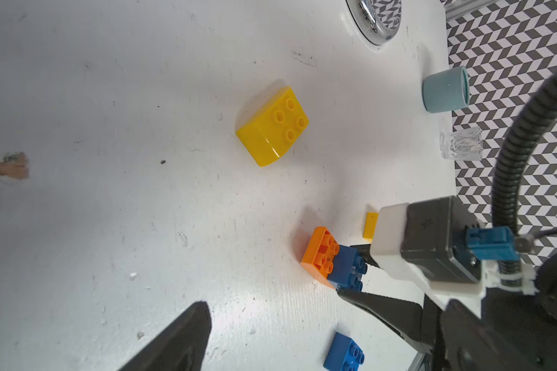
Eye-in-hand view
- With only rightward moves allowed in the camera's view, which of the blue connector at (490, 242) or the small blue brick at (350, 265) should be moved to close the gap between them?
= the small blue brick
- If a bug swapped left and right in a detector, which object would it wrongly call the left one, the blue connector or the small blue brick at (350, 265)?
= the blue connector
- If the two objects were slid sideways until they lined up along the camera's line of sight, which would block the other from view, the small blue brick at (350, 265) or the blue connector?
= the blue connector
